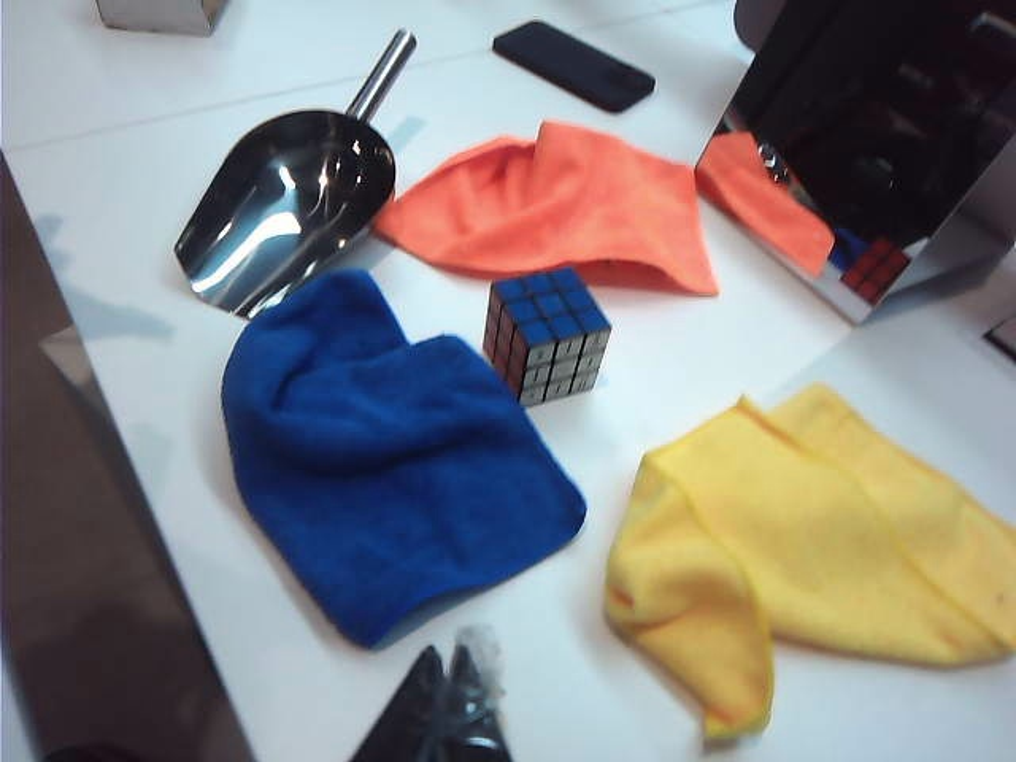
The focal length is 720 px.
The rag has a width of fifteen centimetres.
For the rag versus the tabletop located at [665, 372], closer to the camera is the rag.
